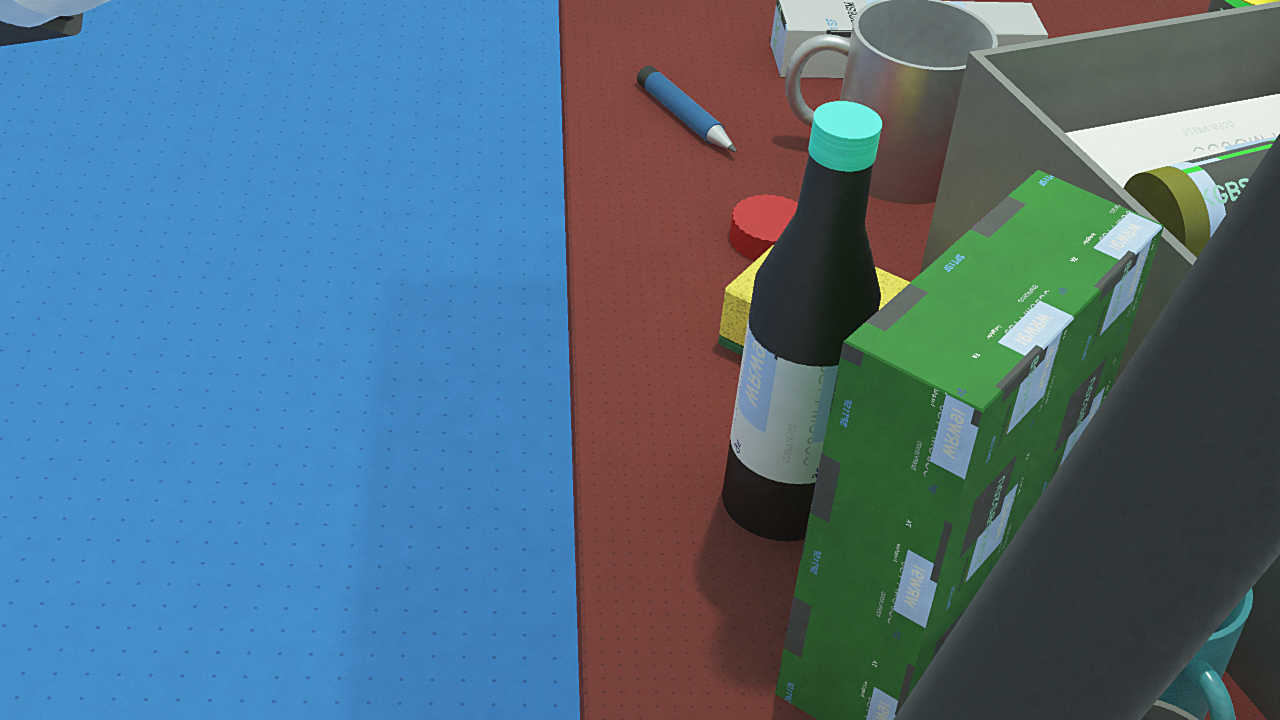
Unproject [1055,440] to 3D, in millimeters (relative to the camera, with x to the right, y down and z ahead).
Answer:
(183, 35, 820)

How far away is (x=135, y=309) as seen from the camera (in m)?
2.435

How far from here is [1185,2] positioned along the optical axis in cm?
142.2

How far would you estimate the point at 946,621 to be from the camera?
0.804 metres

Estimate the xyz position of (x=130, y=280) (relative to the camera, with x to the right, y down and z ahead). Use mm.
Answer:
(-678, -106, 2481)

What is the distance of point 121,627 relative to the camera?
2019 millimetres

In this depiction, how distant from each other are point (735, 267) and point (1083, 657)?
2.169ft

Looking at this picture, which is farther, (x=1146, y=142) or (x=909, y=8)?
(x=909, y=8)

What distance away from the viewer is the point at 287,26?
9.901 feet

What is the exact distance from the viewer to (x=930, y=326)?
0.738 meters

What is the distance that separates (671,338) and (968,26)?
0.302 m

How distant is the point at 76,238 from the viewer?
100.05 inches

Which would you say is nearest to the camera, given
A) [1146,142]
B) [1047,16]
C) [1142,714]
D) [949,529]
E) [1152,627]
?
[1152,627]

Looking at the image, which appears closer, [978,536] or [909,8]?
[978,536]

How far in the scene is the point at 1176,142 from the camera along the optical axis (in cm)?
101.9

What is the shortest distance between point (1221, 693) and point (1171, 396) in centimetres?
40.4

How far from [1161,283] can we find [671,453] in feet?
0.871
